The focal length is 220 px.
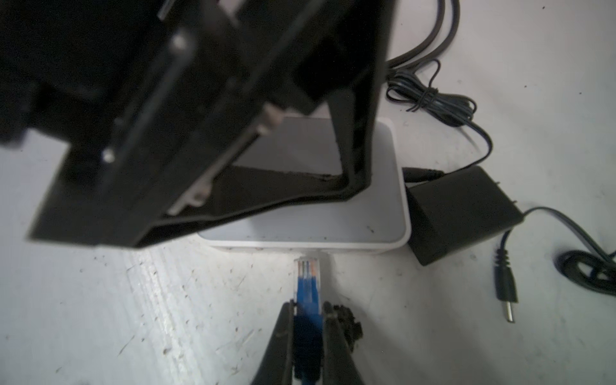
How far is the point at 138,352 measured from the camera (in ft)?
0.322

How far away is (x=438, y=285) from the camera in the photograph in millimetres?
122

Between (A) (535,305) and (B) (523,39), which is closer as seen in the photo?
(A) (535,305)

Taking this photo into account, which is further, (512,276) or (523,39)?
(523,39)

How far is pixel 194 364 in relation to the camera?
9.8 cm

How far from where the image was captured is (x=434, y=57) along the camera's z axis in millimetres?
182

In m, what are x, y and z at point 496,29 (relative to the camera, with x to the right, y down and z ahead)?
(0.186, -0.147, 0.212)

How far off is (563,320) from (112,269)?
0.245 meters

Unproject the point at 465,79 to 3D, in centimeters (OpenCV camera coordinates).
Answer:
(13.4, -8.7, 18.2)

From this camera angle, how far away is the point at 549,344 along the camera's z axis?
4.59 inches

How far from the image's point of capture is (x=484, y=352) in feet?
0.368

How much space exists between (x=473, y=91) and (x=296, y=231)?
18.7 cm

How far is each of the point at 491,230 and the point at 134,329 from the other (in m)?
0.175

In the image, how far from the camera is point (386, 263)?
0.123 metres

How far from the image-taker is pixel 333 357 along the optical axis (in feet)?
0.211

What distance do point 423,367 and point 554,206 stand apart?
139 millimetres

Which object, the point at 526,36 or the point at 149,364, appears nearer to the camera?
the point at 149,364
